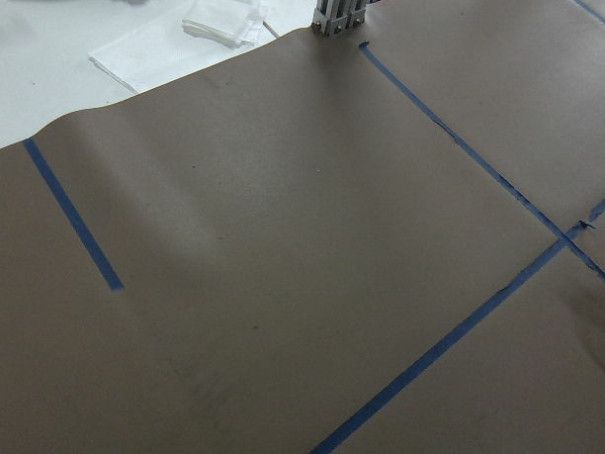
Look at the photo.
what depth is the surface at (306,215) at Maybe 18.2 in.
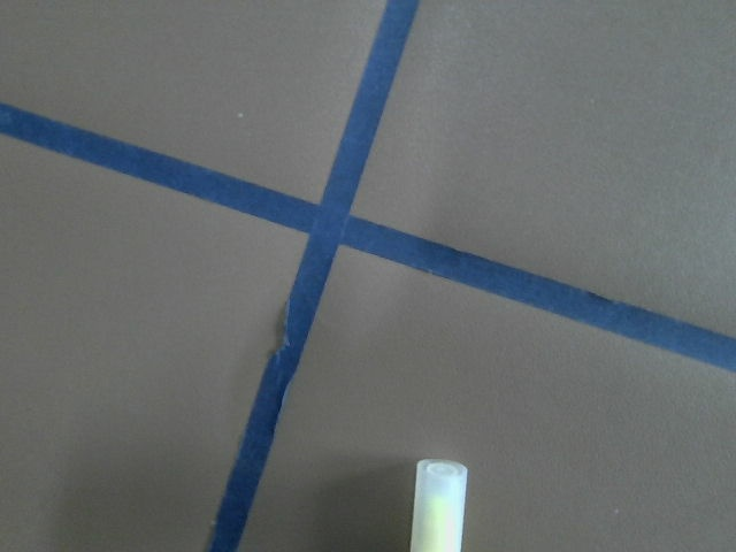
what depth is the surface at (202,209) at Maybe 7.0 in.
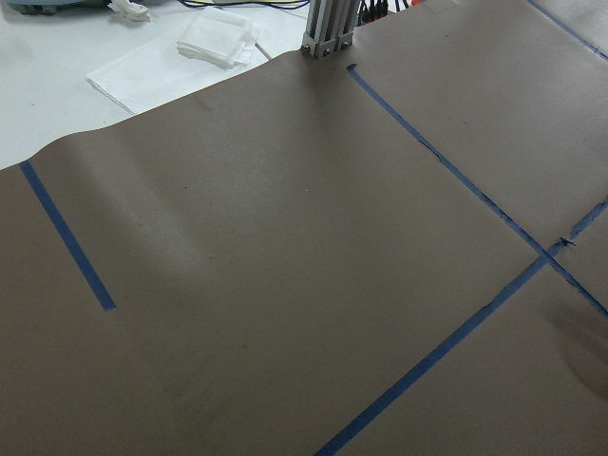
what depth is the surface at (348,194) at Maybe 19.4 in.
